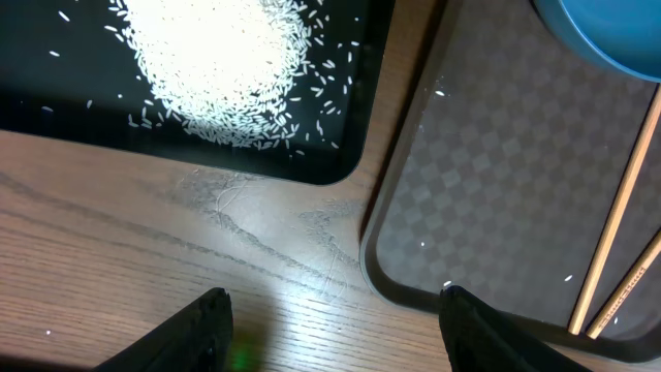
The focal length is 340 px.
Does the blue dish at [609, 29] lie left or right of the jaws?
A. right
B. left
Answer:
A. right
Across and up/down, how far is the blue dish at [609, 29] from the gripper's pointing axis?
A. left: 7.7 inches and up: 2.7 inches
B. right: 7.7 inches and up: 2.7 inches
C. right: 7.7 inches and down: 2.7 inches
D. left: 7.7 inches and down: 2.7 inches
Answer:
B. right: 7.7 inches and up: 2.7 inches
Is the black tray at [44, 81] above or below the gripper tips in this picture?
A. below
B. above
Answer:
B. above
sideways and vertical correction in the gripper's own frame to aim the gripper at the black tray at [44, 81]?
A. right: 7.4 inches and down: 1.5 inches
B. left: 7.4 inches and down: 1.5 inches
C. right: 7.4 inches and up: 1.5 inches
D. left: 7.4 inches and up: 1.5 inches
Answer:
D. left: 7.4 inches and up: 1.5 inches
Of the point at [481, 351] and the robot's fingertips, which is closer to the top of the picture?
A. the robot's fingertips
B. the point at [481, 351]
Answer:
A. the robot's fingertips
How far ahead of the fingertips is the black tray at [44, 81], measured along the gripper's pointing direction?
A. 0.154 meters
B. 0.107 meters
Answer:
A. 0.154 meters
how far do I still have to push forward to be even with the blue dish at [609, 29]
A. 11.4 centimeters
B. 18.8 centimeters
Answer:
B. 18.8 centimeters
